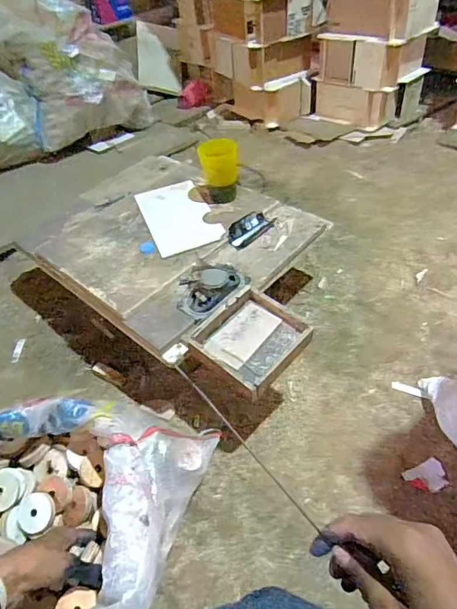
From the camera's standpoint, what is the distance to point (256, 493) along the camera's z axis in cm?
69.2

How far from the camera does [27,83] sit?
136.2 centimetres

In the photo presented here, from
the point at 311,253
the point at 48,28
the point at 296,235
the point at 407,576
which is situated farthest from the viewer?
the point at 48,28

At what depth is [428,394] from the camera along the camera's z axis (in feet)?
2.589

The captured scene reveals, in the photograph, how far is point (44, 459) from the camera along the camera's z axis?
65.3cm

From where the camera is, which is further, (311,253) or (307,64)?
(307,64)

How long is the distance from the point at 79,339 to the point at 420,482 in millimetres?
692

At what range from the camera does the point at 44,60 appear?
52.36 inches

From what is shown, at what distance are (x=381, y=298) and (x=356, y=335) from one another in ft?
0.360

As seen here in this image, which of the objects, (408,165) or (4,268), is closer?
(4,268)

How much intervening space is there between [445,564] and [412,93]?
4.770 feet

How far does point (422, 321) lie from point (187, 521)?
1.912 feet

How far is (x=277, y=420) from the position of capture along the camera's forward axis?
78.6cm

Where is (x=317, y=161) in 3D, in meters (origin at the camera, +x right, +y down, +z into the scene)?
(0.276, -0.444, 1.400)

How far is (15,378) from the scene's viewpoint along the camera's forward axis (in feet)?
2.978

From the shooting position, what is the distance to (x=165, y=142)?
1.535 meters

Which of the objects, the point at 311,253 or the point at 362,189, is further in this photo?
the point at 362,189

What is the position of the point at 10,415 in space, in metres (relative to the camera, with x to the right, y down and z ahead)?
(-0.289, 0.147, 0.600)

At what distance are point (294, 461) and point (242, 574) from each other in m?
0.180

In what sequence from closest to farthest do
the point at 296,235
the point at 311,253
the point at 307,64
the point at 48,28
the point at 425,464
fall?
the point at 425,464, the point at 296,235, the point at 311,253, the point at 48,28, the point at 307,64

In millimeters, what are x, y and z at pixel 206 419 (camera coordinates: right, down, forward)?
(-40, 206, 810)

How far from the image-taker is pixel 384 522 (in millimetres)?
321

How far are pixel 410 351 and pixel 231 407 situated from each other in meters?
0.355
